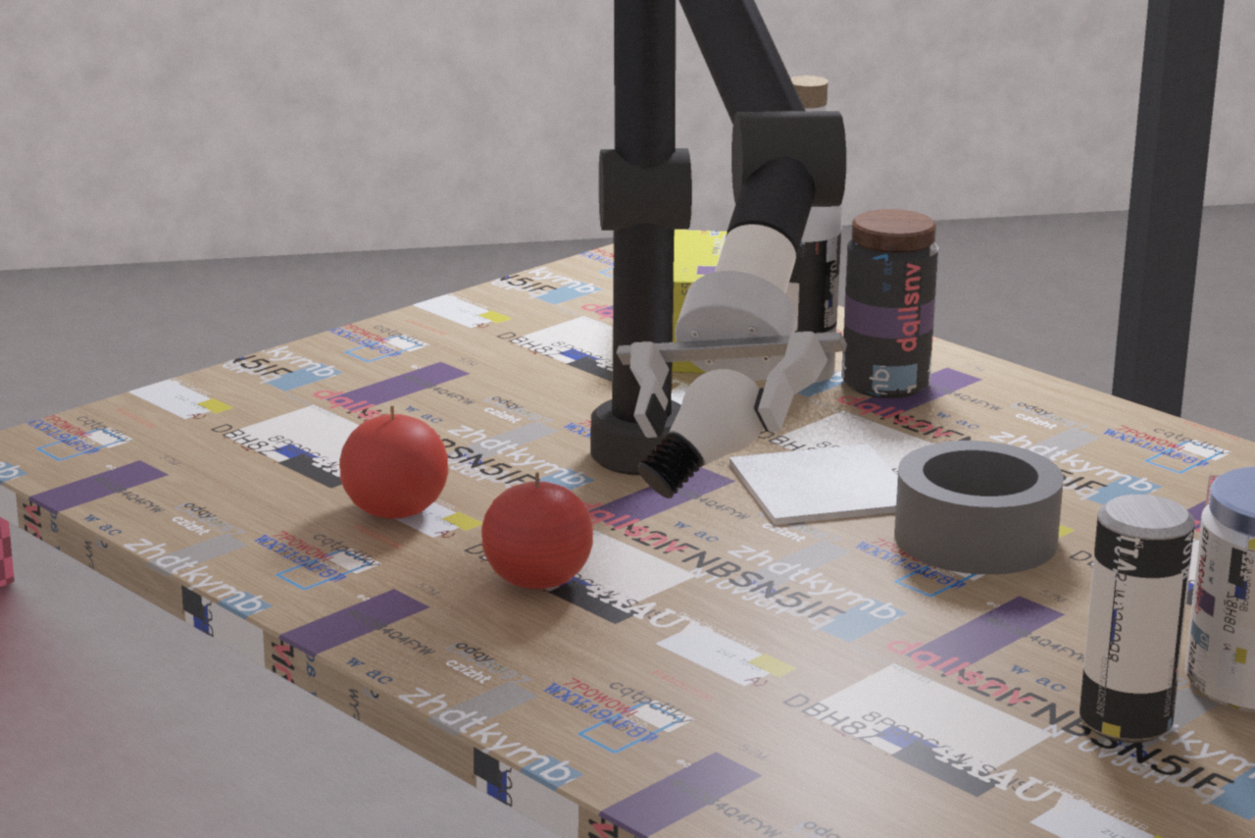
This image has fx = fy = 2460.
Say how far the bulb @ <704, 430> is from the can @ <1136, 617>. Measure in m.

0.27 meters

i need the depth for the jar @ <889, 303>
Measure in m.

1.83 meters

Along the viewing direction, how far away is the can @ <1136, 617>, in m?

1.36 meters

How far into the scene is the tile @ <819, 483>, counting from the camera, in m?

1.71 meters

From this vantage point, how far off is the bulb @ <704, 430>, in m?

1.29 meters

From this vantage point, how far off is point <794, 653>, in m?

1.49 meters

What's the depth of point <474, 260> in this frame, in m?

4.24 meters

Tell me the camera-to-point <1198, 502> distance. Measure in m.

1.69 meters

